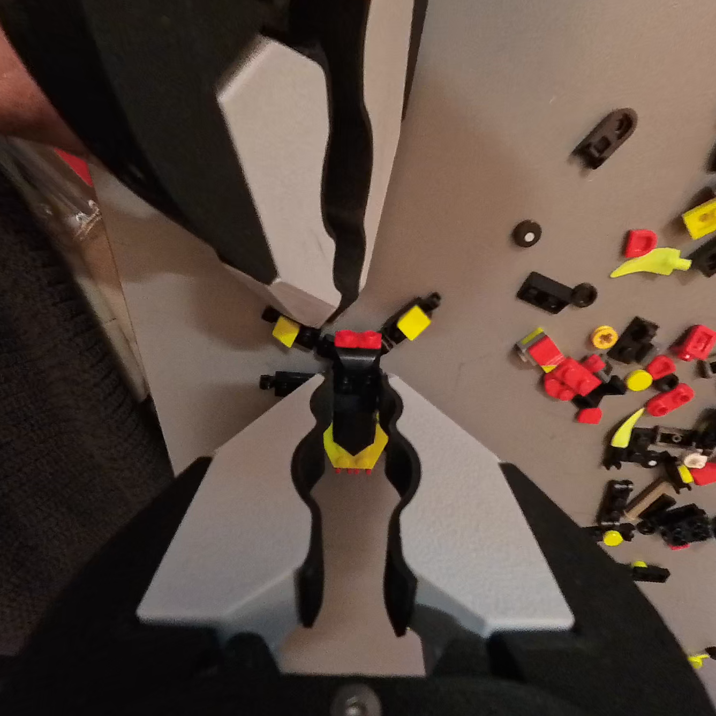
When you look at this picture and think about how far things are from the camera, which would you say is nearer, the spot at pixel <557, 318> or the spot at pixel <203, 555>?
The spot at pixel <203, 555>.
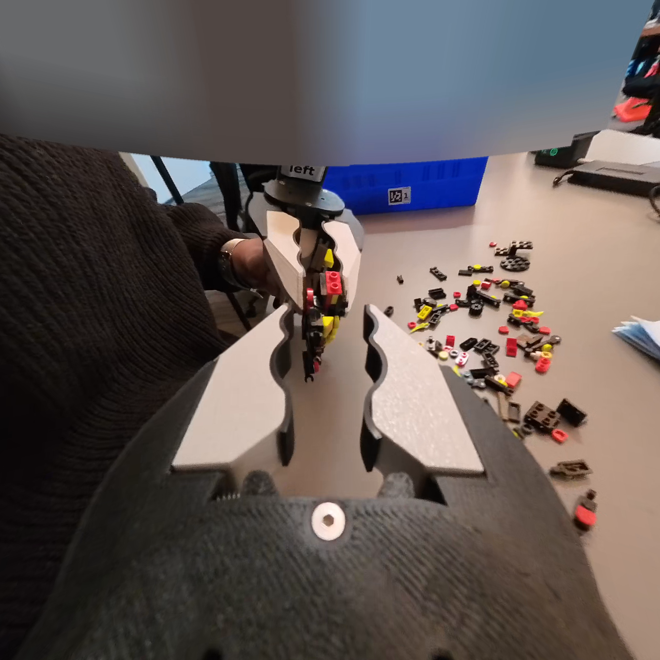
When you look at this picture and think about how far things are from the camera, which would you say is nearer, the spot at pixel <598, 489> or the spot at pixel <401, 292>?
The spot at pixel <598, 489>.
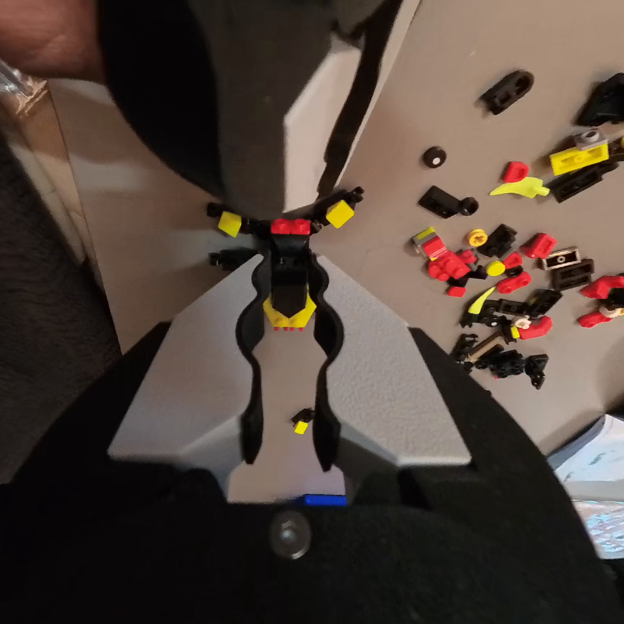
When you look at this picture and think about how far things are from the camera, which would you say is nearer, the spot at pixel <535, 34> or the spot at pixel <352, 67>?
The spot at pixel <352, 67>.
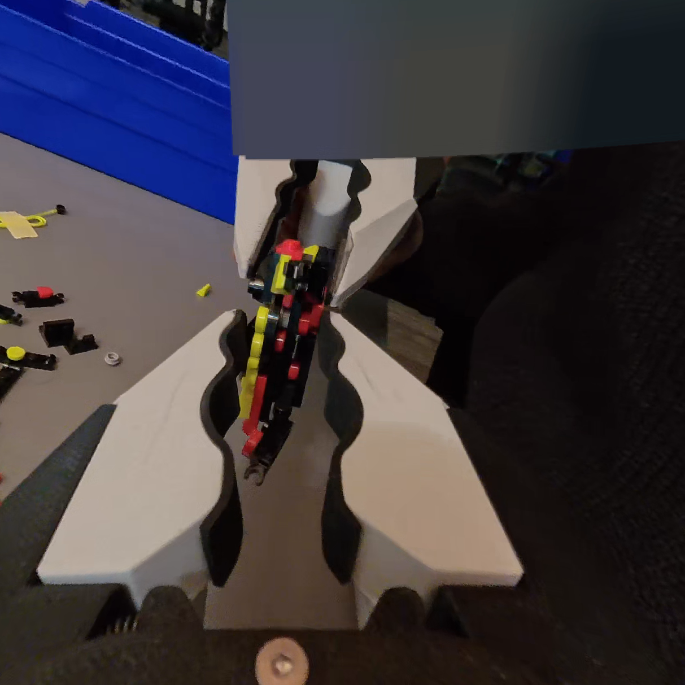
When you look at this picture and think about how far things are from the camera, which would you say is nearer, the spot at pixel <110, 214> or the spot at pixel <241, 494>?
The spot at pixel <241, 494>.
